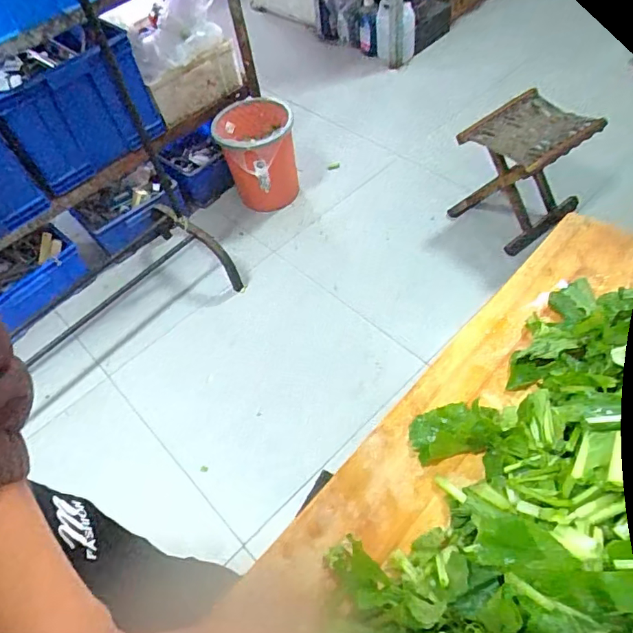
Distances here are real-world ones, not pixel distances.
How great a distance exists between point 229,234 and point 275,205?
18.3 centimetres

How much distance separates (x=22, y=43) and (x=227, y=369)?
0.880 metres

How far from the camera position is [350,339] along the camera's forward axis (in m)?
1.342

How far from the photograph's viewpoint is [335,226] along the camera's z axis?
5.199 feet

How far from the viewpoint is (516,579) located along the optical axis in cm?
27.0

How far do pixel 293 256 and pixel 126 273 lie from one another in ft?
1.648

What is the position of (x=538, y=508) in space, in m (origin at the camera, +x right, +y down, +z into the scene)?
(0.130, 0.112, 0.294)

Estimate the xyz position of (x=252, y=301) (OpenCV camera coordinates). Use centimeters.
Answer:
(-18.7, -4.4, 147.1)

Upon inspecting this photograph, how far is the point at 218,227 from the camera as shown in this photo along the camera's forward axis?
1.596 meters

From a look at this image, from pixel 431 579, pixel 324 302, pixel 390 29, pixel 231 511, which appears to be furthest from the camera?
pixel 390 29

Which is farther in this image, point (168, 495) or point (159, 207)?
point (159, 207)

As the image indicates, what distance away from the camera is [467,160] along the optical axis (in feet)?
4.756

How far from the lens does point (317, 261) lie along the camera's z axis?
4.990 feet

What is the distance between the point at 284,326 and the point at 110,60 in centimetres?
79.8

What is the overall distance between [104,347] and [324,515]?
1.208 metres

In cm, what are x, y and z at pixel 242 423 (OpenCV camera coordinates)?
(-18.1, 26.0, 123.0)

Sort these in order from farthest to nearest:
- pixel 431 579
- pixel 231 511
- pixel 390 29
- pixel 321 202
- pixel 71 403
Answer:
pixel 390 29
pixel 321 202
pixel 71 403
pixel 231 511
pixel 431 579

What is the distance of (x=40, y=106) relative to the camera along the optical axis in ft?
4.051

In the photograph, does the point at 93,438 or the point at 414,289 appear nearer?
the point at 93,438

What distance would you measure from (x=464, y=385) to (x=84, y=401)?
44.84 inches

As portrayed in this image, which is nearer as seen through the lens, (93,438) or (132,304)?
(93,438)

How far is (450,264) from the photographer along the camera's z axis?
1.413 meters

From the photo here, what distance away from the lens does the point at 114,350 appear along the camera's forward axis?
138.7 centimetres
